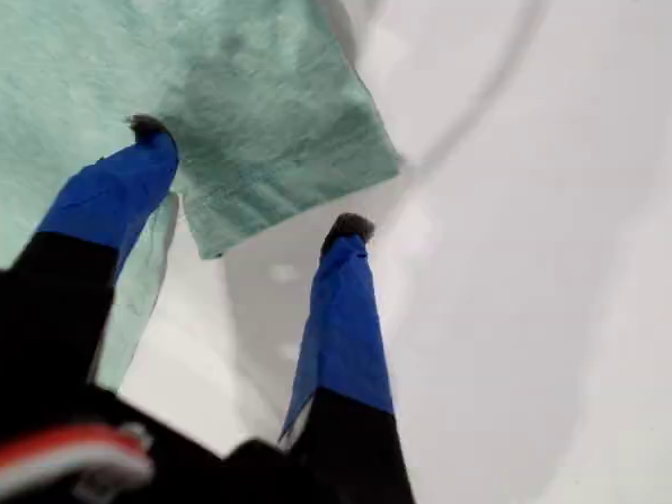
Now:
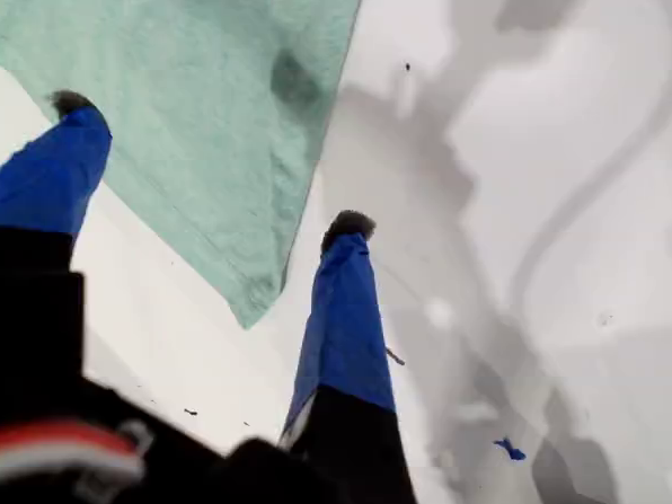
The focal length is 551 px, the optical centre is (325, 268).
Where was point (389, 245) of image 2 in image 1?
[155, 334]
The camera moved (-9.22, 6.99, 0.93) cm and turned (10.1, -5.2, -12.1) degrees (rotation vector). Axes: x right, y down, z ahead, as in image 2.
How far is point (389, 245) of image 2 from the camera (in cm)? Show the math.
In image 1: (155, 334)
Lens distortion: small
Without the rotation = (155, 334) rotated by (-10.1, 5.2, 12.1) degrees = (183, 399)
Parallax in x = 183 − 389 = -206 px
Pixels from centre = 183 − 325 = -142 px
Depth = (focal length × move right − pixels from centre × move ahead) / parallax = (551 × (-9.22) − (-142) × 0.93) / (-206) = (-5080.22 − (-132.06)) / (-206) = -4948.16 / (-206) = 24.0 cm
